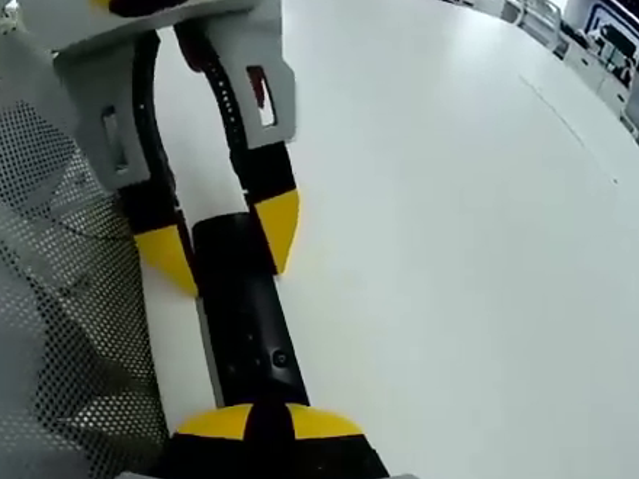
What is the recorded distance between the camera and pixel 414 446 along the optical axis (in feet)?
0.426

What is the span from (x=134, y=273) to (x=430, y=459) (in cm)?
20.9

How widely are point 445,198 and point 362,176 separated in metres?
0.065

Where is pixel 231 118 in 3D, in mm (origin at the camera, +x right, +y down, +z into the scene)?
(-34, -51, 115)

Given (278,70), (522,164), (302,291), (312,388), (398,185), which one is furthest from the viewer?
(522,164)

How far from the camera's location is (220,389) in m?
0.130

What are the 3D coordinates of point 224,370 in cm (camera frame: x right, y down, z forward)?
(-4.4, 6.2, 12.9)

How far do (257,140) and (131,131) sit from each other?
2.03 inches

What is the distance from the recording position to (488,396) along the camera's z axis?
0.478ft

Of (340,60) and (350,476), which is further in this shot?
(340,60)

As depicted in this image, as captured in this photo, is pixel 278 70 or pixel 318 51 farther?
pixel 318 51

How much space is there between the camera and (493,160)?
25.0cm

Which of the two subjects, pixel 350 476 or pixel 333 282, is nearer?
pixel 350 476

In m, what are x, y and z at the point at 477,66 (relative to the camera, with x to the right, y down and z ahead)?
(0.253, -0.269, 0.371)

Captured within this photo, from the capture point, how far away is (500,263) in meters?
0.193

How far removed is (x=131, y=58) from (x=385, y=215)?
0.170 meters

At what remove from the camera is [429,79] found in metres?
0.313

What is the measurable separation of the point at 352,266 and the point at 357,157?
91 mm

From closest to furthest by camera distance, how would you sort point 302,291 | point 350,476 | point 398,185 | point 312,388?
point 350,476 → point 312,388 → point 302,291 → point 398,185

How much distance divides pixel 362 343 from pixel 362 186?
0.107 metres

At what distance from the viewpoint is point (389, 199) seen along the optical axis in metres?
0.208

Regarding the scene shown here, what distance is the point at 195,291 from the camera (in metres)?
0.149

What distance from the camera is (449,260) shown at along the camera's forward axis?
0.189 metres
